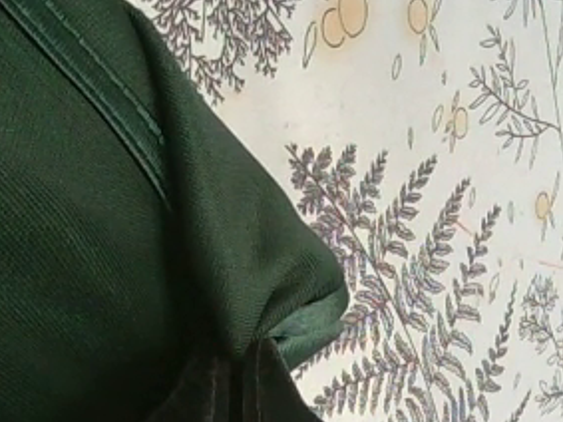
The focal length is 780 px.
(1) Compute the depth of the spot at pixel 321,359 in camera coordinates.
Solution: The depth is 7.2 inches.
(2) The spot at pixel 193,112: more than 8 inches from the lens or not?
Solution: no
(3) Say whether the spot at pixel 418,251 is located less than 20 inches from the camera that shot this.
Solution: yes
